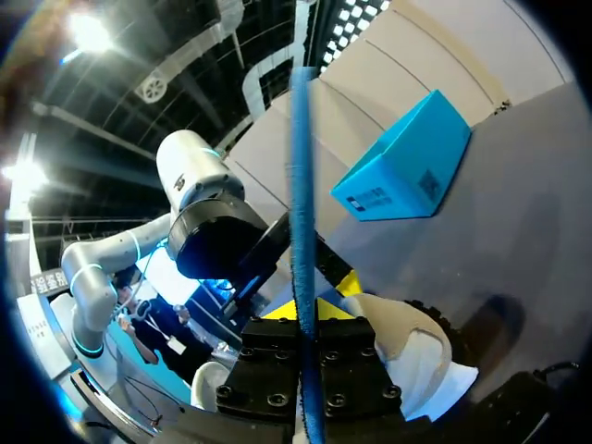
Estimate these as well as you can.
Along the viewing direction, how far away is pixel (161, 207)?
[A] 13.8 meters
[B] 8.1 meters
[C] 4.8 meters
C
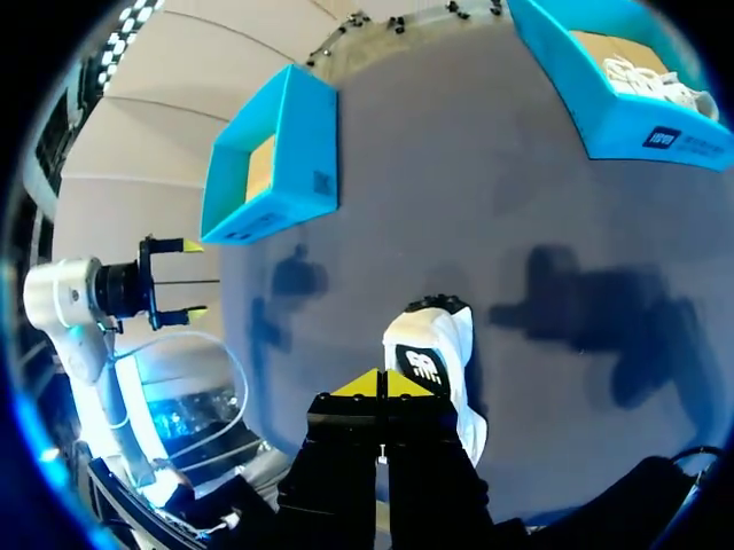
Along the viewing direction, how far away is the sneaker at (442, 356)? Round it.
0.2 meters
